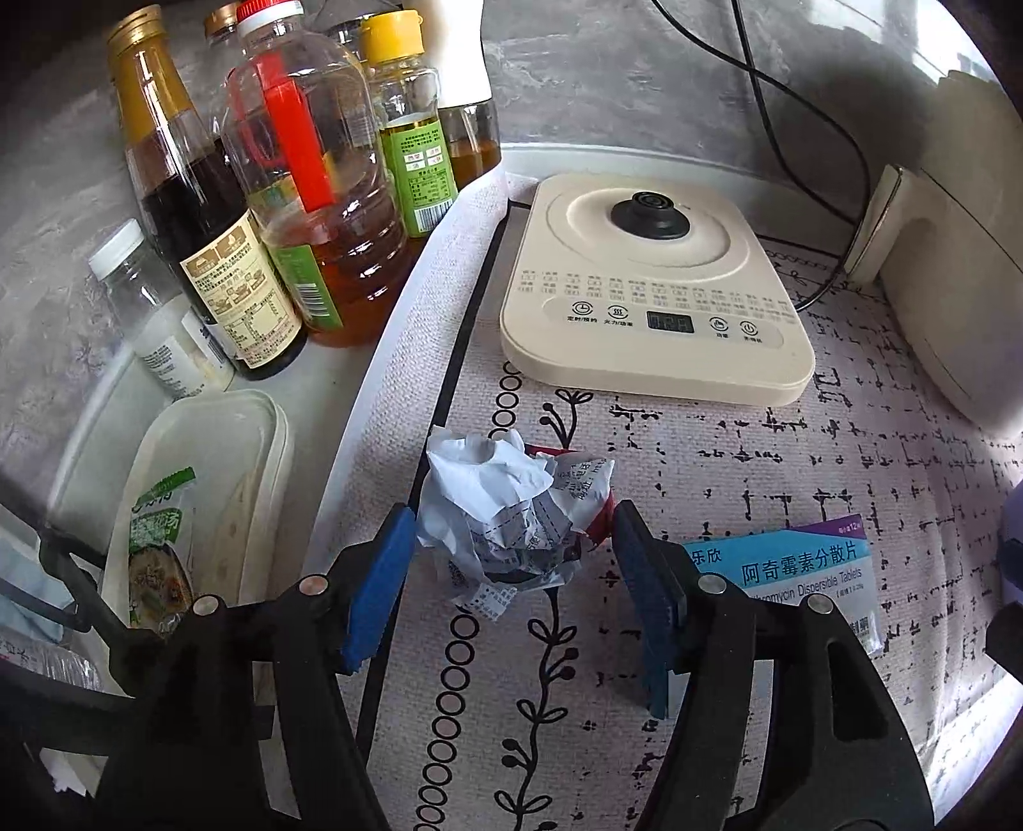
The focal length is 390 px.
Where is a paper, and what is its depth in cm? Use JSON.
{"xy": [506, 518], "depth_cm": 11.7}
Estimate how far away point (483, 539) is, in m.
0.119
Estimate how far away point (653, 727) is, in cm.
10.4
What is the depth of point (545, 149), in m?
0.287
